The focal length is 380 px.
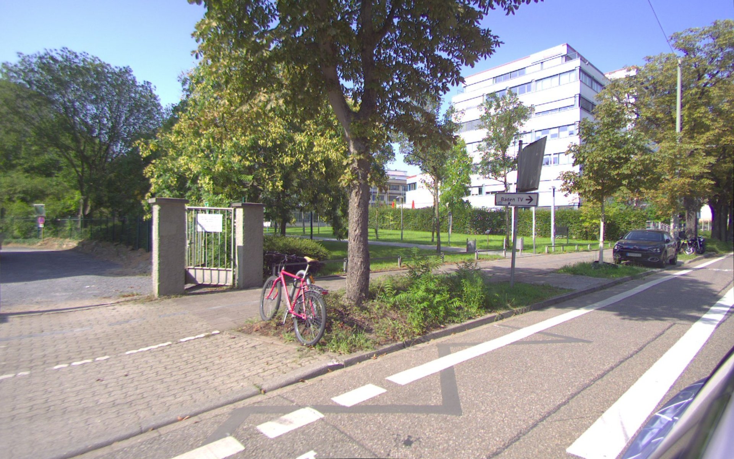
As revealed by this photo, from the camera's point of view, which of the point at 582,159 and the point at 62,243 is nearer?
the point at 582,159

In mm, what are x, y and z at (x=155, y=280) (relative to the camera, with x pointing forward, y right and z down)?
(7592, -4141, 1075)

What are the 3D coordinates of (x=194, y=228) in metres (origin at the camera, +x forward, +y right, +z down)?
(8.93, -3.96, 0.09)

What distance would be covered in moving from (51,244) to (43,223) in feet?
5.54

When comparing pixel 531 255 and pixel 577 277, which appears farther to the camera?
pixel 531 255

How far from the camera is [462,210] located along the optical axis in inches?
1677

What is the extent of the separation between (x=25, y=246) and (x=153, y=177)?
2803 centimetres

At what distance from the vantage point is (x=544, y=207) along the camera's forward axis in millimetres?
41319

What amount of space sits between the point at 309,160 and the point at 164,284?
567 centimetres

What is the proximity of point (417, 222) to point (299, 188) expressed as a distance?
4312 centimetres

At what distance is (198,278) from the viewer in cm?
907

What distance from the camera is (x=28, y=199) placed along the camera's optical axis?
34.4 m

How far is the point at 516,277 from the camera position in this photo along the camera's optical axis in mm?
10972

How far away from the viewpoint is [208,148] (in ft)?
35.1

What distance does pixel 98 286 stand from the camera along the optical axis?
29.4ft

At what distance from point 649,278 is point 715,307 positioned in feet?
15.8

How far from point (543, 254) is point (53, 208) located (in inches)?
1519

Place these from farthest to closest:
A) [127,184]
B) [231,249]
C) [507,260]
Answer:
[127,184] > [507,260] > [231,249]

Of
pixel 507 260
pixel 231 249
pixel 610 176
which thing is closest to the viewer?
pixel 231 249

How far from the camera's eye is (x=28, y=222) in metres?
32.8

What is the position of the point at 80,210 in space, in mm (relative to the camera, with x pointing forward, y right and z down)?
(31521, -23347, -1151)

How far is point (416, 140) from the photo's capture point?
6594 millimetres
